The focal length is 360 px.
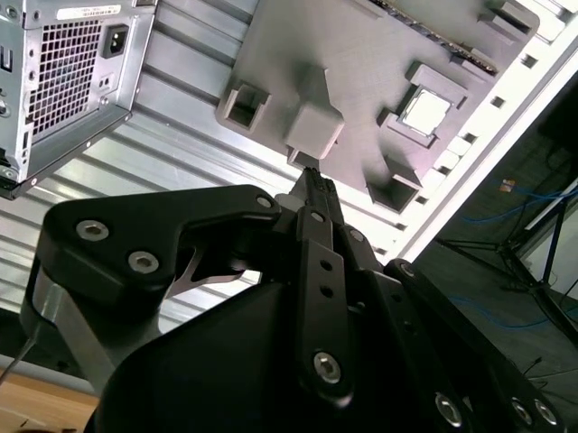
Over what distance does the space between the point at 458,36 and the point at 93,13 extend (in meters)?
0.279

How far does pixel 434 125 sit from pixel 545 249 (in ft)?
4.096

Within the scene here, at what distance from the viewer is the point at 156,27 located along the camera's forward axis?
1.030 ft

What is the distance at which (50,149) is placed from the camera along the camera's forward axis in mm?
244

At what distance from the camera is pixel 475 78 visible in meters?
0.317

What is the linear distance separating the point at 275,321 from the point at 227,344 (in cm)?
1.4

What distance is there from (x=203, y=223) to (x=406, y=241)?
369 mm

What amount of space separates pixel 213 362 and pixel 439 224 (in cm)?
39.5

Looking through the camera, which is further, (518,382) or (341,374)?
(518,382)

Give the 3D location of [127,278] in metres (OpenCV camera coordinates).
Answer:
(-0.031, 0.012, 0.069)

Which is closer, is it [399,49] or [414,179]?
[399,49]

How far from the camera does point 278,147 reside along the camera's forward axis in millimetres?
363

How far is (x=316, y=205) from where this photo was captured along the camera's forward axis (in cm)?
14.0

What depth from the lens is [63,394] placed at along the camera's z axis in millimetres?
856

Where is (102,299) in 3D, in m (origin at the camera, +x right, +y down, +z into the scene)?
(-0.037, 0.017, 0.071)

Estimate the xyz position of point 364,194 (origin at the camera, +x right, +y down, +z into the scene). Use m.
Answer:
(0.084, -0.022, 0.392)

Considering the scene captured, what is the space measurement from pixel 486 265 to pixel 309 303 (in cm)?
133.5

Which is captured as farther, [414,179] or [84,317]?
[414,179]

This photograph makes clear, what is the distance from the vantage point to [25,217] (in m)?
0.428

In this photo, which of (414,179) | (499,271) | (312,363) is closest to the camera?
(312,363)

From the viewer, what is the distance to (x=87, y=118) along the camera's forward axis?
0.960ft

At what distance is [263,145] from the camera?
1.189 feet

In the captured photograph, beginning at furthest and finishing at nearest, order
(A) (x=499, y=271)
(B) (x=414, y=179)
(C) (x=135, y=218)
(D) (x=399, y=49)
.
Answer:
1. (A) (x=499, y=271)
2. (B) (x=414, y=179)
3. (D) (x=399, y=49)
4. (C) (x=135, y=218)
